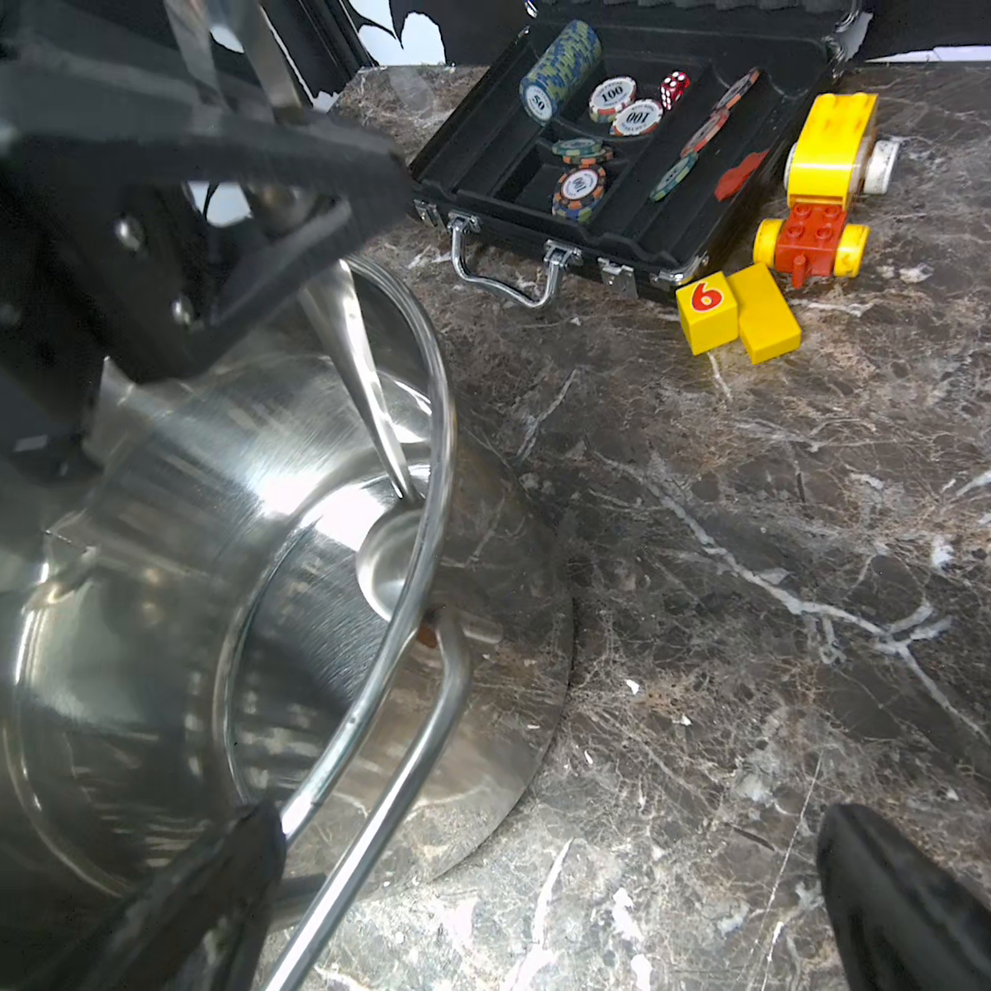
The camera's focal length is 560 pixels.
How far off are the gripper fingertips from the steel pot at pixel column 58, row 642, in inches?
12.0
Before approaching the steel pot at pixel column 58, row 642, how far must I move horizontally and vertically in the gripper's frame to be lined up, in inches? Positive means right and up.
(-9.6, -3.6)
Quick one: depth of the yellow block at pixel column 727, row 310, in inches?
13.0
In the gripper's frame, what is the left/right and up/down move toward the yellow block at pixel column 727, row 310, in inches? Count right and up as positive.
(4.2, 1.5)
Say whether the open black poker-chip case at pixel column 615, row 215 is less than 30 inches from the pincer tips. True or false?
true
